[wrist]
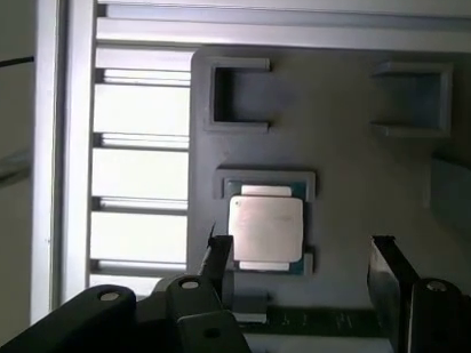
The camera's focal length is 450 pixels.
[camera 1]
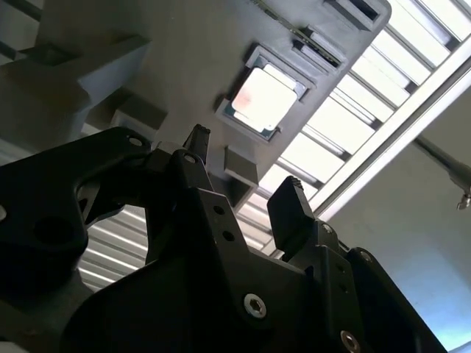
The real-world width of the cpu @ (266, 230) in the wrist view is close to 4.2 centimetres.
